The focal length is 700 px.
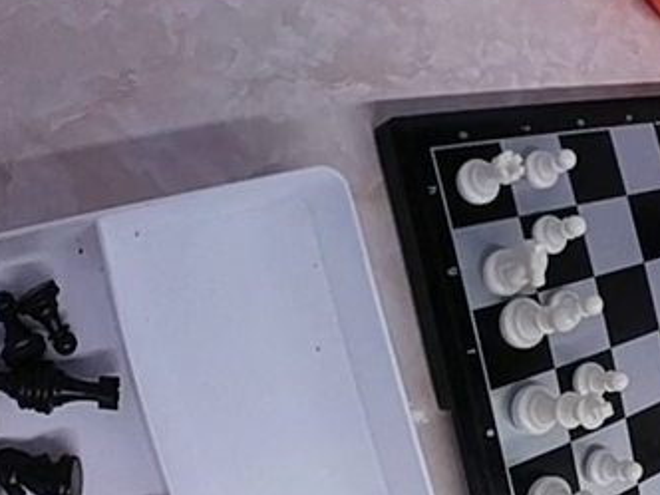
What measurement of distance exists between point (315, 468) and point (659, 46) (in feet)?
0.93

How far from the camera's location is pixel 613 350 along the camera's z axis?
28.0 centimetres

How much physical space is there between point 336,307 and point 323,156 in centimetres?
5.8

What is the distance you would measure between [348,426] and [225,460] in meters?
0.05

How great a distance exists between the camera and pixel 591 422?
223mm

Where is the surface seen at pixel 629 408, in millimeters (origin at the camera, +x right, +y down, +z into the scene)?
(128, 71, 279)

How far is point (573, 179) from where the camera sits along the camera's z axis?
0.946 ft

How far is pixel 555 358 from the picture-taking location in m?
0.27

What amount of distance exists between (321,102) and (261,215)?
5.3 centimetres

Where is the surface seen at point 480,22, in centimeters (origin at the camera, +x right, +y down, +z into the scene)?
(6.7, -10.3, 30.5)

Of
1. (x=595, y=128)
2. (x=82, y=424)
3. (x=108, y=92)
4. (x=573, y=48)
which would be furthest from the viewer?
(x=573, y=48)

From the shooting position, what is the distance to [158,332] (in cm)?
23.6

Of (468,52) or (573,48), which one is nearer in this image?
(468,52)

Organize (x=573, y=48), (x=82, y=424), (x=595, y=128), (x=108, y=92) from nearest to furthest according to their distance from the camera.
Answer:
(x=82, y=424)
(x=108, y=92)
(x=595, y=128)
(x=573, y=48)

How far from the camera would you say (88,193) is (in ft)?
0.78

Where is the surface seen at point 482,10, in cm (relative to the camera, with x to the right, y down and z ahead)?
(6.9, -11.0, 30.7)

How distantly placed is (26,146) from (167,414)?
0.10 metres

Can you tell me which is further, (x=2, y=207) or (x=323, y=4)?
(x=323, y=4)

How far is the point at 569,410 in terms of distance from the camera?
0.23m

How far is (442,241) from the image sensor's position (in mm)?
262

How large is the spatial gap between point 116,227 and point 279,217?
2.33 inches

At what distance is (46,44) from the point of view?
240 mm
